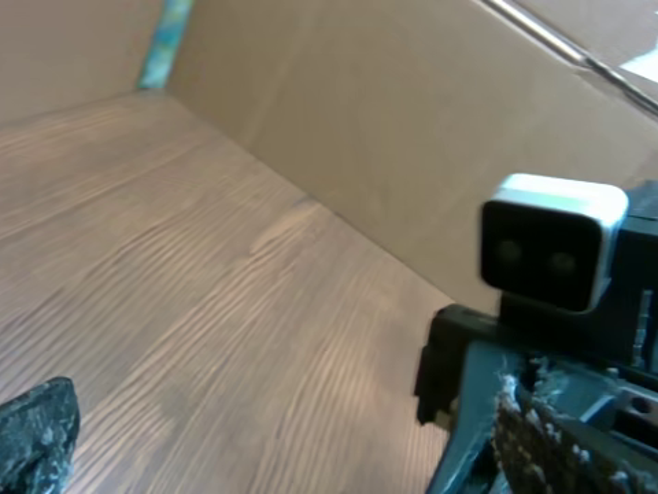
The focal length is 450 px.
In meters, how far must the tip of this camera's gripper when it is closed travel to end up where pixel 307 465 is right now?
0.435

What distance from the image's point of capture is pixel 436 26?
2.243 feet

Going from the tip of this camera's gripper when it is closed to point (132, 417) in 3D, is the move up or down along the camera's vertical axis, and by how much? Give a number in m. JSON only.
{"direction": "down", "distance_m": 0.130}

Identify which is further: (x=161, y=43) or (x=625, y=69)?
(x=161, y=43)

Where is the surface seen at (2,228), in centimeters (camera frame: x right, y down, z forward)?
(-37.1, -2.1, 47.5)

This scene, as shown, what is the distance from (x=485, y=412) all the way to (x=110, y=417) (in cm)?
37.5

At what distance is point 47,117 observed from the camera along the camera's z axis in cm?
64.0

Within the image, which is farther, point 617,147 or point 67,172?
point 617,147

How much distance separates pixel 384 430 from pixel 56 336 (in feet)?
1.306

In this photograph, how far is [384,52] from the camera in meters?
0.724

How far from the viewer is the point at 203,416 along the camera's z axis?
17.83 inches

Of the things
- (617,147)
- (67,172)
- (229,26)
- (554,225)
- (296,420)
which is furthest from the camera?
(229,26)

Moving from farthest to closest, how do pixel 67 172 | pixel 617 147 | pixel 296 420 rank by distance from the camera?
pixel 617 147 > pixel 67 172 > pixel 296 420

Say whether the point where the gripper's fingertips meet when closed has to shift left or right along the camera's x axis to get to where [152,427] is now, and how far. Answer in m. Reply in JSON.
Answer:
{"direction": "left", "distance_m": 0.162}

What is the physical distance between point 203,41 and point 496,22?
0.504 m

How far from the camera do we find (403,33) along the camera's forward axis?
702 mm

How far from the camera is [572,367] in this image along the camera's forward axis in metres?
0.163

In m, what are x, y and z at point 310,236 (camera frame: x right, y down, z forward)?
(-0.034, -0.018, 0.782)

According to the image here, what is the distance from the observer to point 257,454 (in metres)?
0.456

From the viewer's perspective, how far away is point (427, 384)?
21.3cm

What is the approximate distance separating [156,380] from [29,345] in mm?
127

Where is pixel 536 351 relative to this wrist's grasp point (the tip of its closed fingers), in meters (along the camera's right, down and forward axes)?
(0.087, 0.006, 0.079)

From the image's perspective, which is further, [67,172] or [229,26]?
[229,26]

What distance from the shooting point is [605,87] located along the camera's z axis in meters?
0.651

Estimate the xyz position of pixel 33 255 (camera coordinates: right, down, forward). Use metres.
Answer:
(-0.331, 0.010, 0.472)

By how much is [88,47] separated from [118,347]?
47.5 centimetres

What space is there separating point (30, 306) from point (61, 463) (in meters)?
0.430
